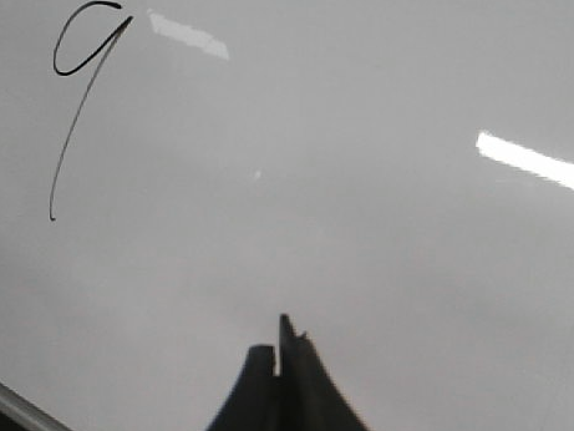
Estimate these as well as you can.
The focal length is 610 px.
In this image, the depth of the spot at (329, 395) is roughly 9.1 cm.
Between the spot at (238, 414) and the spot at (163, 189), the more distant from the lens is the spot at (163, 189).
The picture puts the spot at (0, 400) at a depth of 44.9 cm.
